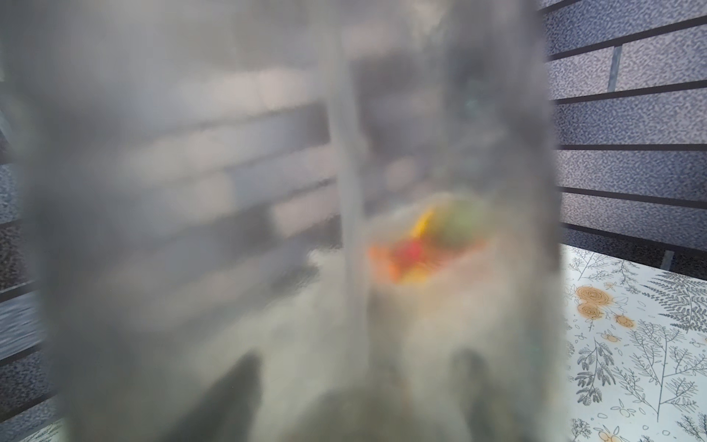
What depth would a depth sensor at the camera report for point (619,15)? It's roughly 0.427 meters from the lens.
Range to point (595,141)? Looks like 0.506 meters.
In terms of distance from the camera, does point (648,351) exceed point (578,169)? nope
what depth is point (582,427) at Depth: 0.269 meters.
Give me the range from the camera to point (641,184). About 0.473 meters from the camera.
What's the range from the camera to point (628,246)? The camera is 0.516 meters from point (628,246).
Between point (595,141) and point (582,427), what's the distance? Roughly 0.495 meters in a straight line.
